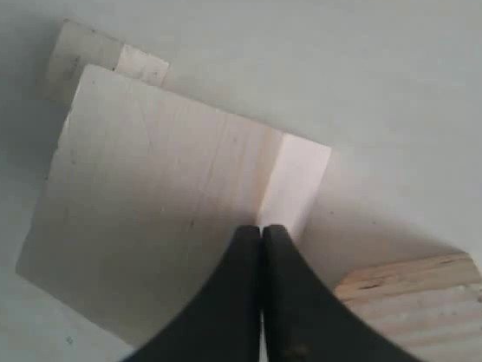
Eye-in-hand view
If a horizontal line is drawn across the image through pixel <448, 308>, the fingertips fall above it.
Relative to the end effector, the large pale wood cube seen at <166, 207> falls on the left.
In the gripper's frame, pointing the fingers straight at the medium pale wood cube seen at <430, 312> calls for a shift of 5.4 centimetres to the right and 2.5 centimetres down.
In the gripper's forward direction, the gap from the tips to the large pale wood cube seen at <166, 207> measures 2.2 centimetres.
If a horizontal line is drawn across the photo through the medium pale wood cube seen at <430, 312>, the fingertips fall above it.
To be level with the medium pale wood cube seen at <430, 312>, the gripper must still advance 0.8 centimetres.
